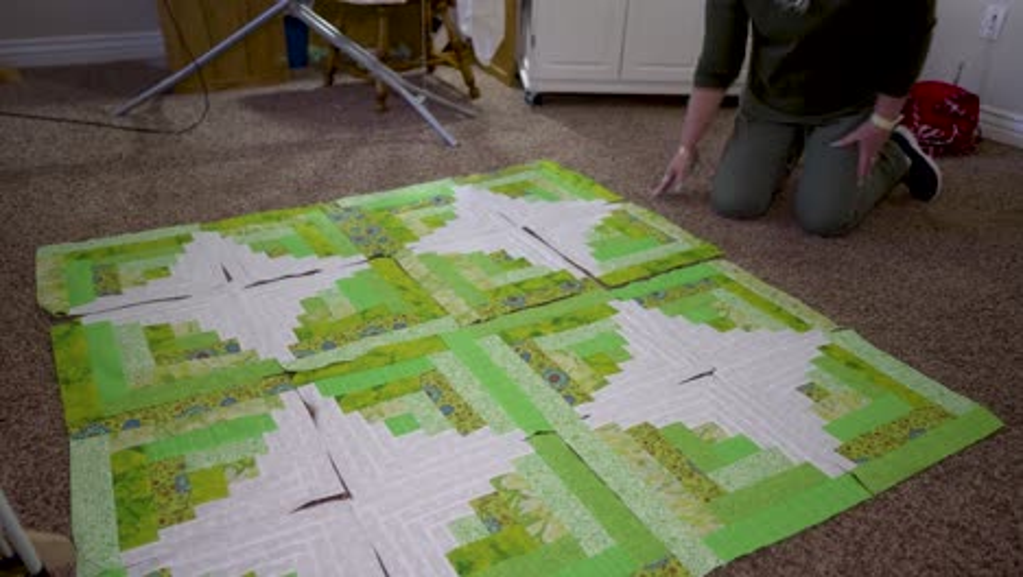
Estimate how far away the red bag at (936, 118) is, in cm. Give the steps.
Edges: (902, 119), (979, 119)
Real size ≈ 22.5 cm
Apparent size = 979 − 902 = 77 px
Focal length ≈ 780 px
Depth = focal length × real size / apparent size = 780 × 22.5 / 77 = 227.9 cm
